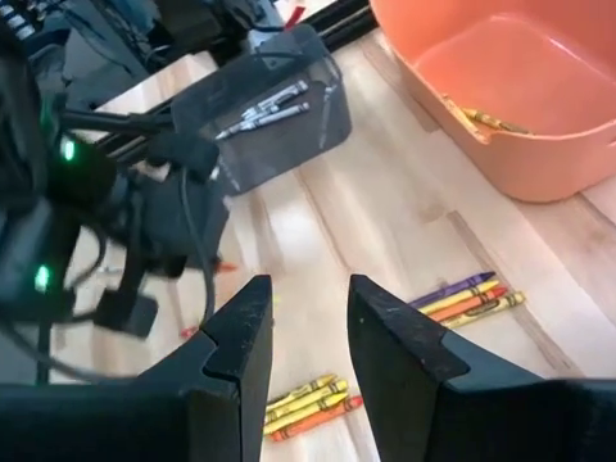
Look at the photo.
In the frame, the orange-red crayon seen at (279, 435) relative to the purple crayon seen at (436, 295) is on the left.
The orange-red crayon seen at (279, 435) is the target; the vertical direction the purple crayon seen at (436, 295) needs to travel in the image is down.
